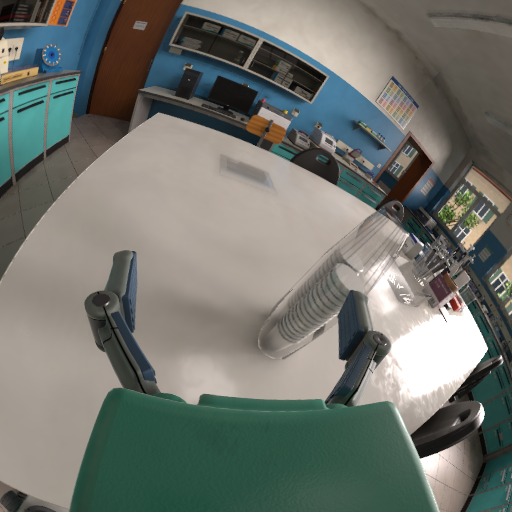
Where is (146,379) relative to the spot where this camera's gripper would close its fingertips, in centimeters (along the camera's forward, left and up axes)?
(-7.2, 2.7, -1.8)

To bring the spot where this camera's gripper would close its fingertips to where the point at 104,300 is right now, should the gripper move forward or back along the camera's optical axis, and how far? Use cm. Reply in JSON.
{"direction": "back", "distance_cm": 5.5}

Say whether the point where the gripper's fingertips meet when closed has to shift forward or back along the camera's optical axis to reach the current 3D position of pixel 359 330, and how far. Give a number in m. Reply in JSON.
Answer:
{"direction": "back", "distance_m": 0.032}

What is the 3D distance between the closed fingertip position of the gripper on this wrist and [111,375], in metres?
0.210

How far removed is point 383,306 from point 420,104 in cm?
444.6

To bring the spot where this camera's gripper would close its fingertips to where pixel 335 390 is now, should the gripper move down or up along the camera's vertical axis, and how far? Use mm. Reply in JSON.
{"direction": "down", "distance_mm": 31}

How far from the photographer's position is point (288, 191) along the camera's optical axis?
0.820m

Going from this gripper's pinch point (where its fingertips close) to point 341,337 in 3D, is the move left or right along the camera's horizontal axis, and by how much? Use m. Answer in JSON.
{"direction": "right", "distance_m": 0.054}

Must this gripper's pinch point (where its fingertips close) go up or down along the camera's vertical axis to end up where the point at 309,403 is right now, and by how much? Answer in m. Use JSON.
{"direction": "down", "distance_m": 0.018}

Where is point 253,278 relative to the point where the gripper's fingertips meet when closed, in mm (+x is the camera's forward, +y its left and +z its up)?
(287, -1, -23)

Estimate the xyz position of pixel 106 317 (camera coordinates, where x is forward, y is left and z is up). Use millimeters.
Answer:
(65, 54, -22)

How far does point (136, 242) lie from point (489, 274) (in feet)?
18.529

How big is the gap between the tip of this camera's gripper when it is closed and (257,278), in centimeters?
29.4

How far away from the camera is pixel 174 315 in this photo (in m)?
0.288

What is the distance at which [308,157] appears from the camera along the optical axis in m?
1.219

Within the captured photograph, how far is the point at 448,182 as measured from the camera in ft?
12.579

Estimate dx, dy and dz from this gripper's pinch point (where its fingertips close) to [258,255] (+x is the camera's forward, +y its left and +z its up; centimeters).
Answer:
(34.1, -1.1, 2.0)

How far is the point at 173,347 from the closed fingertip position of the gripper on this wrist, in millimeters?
192

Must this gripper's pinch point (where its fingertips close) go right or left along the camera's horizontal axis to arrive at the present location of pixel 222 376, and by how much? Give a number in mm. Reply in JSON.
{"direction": "left", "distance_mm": 38}

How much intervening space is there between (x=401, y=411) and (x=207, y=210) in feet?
2.100
